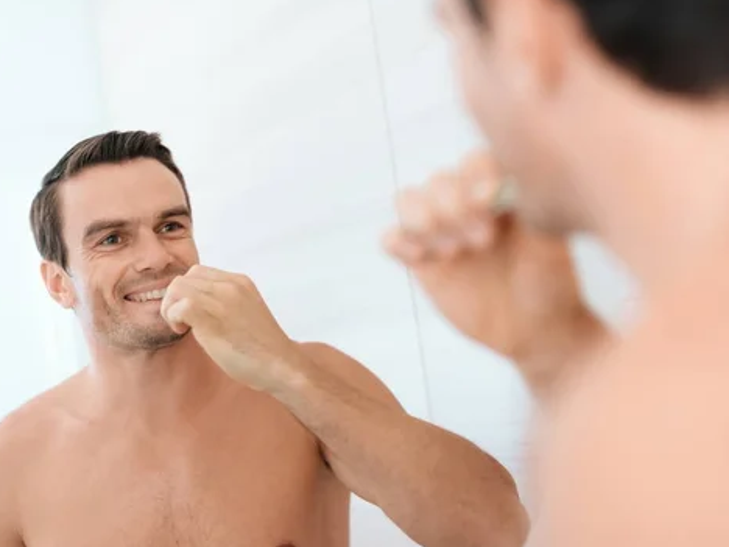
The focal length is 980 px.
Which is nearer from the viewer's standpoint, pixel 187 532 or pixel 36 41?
pixel 187 532

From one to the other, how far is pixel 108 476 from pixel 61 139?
1015 millimetres

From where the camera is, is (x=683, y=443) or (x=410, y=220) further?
(x=410, y=220)

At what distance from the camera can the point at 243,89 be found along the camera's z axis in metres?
1.75

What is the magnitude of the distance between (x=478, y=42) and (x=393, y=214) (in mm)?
915

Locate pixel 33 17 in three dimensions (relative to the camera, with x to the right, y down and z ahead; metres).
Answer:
(-0.73, -0.56, 2.14)

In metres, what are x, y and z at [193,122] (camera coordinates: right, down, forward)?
(-0.34, -0.30, 1.94)

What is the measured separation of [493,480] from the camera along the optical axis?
108cm

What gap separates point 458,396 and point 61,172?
65 cm

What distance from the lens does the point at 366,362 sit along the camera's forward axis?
1462mm

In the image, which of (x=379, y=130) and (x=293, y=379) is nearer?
(x=293, y=379)

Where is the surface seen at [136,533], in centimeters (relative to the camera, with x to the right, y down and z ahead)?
(-31, 35, 131)

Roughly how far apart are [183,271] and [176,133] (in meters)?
0.76

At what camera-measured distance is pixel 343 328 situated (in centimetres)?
152

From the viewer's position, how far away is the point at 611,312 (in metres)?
0.98

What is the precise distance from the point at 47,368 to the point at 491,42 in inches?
70.7

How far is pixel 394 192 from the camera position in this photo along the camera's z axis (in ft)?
4.44

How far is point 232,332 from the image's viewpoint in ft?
3.32

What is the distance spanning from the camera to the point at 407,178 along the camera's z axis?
4.35 feet

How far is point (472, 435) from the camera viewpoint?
1283 millimetres

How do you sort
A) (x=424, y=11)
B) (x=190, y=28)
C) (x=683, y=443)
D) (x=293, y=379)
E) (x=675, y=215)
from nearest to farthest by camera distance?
1. (x=683, y=443)
2. (x=675, y=215)
3. (x=293, y=379)
4. (x=424, y=11)
5. (x=190, y=28)

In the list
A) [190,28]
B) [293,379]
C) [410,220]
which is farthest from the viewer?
[190,28]

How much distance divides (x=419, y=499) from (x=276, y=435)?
0.32 meters
